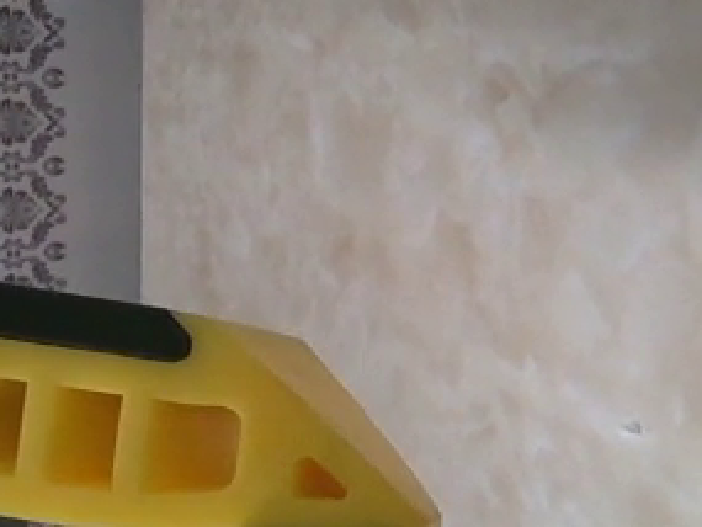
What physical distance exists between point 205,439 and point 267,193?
35.1 centimetres

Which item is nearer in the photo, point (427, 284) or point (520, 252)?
point (520, 252)

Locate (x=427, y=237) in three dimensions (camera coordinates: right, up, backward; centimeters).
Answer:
(2.7, 0.9, -34.2)

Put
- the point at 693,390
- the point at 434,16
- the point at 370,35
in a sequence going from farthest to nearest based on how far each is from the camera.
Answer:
the point at 370,35
the point at 434,16
the point at 693,390

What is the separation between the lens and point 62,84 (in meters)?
0.660

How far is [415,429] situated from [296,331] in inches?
3.91

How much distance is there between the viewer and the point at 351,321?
15.47 inches

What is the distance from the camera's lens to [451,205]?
0.327 metres

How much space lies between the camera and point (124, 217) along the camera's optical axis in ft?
2.292

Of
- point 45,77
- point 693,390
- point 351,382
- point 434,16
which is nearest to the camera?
point 693,390

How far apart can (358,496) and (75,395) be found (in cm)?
3.4

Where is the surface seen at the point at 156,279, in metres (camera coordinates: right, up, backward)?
(-0.123, -0.010, -0.616)

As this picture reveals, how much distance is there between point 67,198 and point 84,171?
0.073ft

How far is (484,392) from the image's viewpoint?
1.043 ft

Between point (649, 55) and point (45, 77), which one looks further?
point (45, 77)

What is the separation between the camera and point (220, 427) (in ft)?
0.370

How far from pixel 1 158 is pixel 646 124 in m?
0.509

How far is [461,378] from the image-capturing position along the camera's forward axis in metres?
0.329

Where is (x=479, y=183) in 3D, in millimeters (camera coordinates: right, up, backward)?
(42, 26, -313)

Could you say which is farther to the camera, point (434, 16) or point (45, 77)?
point (45, 77)

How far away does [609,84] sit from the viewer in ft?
0.850

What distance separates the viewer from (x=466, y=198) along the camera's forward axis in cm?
31.9

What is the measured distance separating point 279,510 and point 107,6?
0.613m
